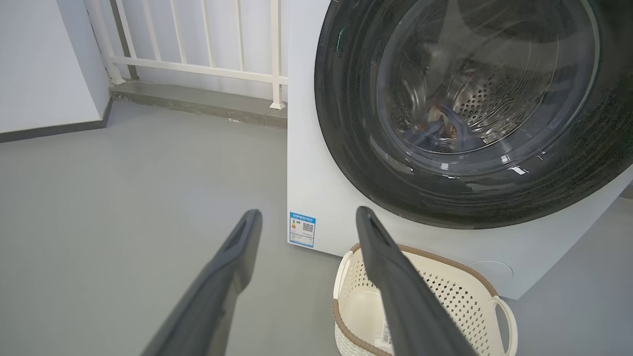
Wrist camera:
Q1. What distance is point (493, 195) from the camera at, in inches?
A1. 15.0

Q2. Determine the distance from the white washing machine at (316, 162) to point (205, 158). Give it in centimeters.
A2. 68.8

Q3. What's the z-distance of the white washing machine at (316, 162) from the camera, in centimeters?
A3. 47.0

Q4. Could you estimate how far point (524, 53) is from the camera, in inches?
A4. 12.6

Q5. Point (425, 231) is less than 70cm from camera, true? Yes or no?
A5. yes

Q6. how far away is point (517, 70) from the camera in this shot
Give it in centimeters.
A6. 33.6

